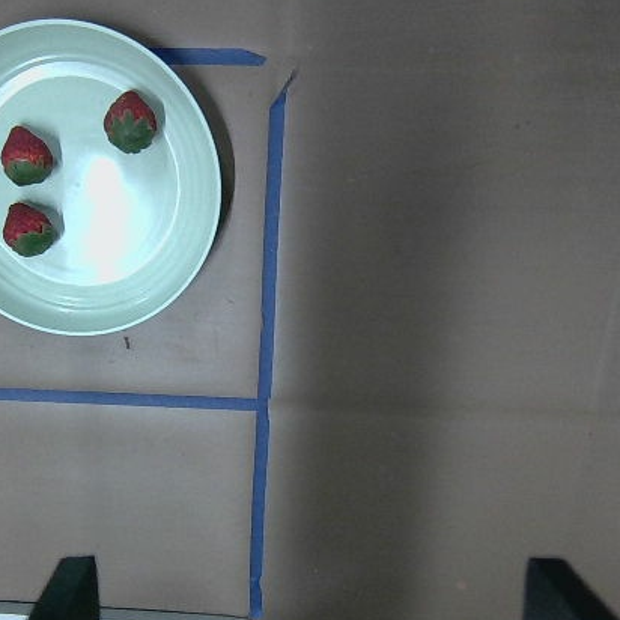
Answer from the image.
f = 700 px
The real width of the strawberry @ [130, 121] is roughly 0.033 meters.
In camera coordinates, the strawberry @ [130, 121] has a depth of 0.439 meters.
